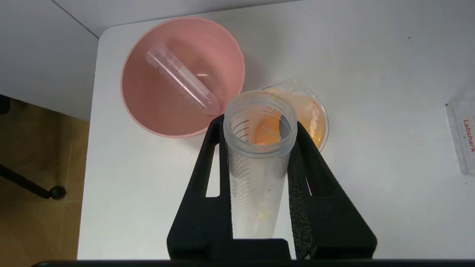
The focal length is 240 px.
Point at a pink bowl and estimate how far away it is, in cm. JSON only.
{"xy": [197, 39], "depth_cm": 31.4}
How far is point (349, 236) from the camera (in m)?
0.065
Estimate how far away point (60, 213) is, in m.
1.214
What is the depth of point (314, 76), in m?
0.330
